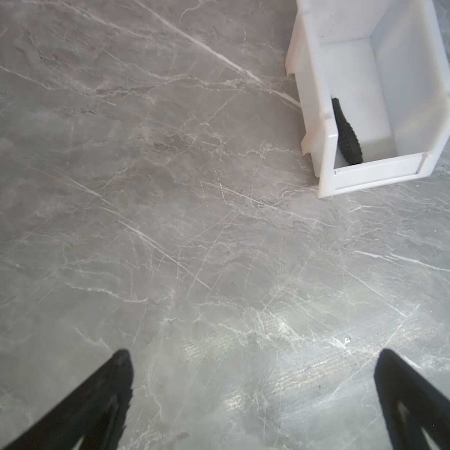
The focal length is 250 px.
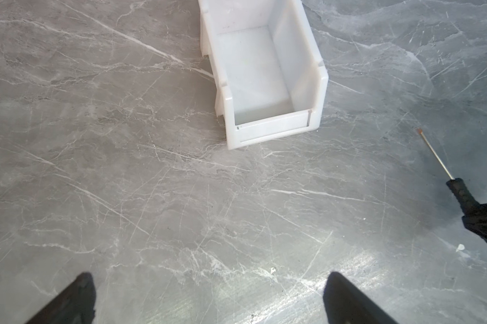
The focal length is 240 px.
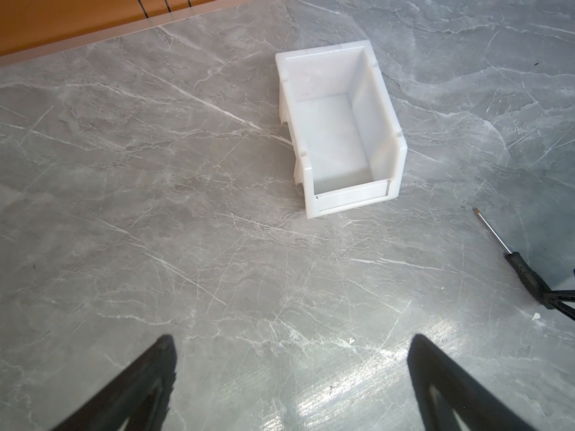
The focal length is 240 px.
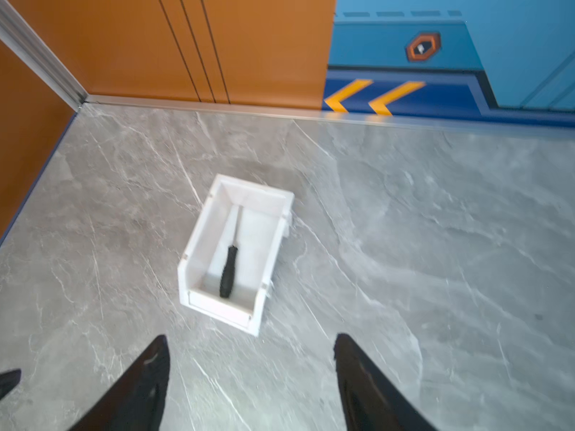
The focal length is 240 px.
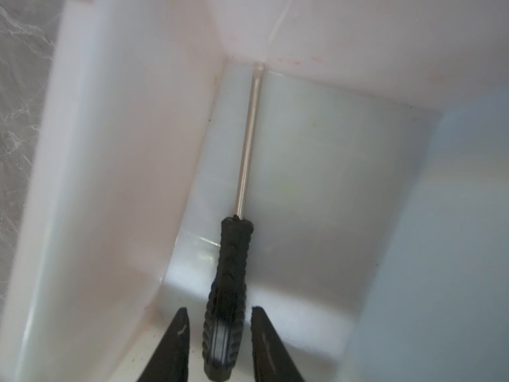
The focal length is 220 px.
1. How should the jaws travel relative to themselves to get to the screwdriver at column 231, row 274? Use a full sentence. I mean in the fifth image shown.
The gripper-frame move from the fingertips to the screwdriver at column 231, row 274 is 0.6 cm to the right, 0.7 cm up and 1.7 cm forward.
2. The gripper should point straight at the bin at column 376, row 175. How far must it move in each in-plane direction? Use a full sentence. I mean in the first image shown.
The end effector points straight at the bin at column 376, row 175 after shifting 12.1 cm to the right and 1.3 cm up.
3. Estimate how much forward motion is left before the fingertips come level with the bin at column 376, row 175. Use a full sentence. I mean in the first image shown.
Only counting the approach direction, the bin at column 376, row 175 is forward of the fingertip plane by 18.2 cm.
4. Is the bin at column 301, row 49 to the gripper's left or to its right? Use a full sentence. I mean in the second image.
Relative to my fingers, the bin at column 301, row 49 is on my right.
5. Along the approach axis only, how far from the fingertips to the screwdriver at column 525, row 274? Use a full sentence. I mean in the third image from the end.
In the gripper's forward direction, the gap from the tips to the screwdriver at column 525, row 274 measures 18.5 cm.
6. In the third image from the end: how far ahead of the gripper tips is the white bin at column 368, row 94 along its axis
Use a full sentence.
Moving straight along its axis, the tool tip reaches the level of the white bin at column 368, row 94 after 27.6 cm.
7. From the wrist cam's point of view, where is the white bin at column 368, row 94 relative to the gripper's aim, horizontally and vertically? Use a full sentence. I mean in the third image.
You point straight at the white bin at column 368, row 94 after moving 9.6 cm to the right and 7.6 cm up.
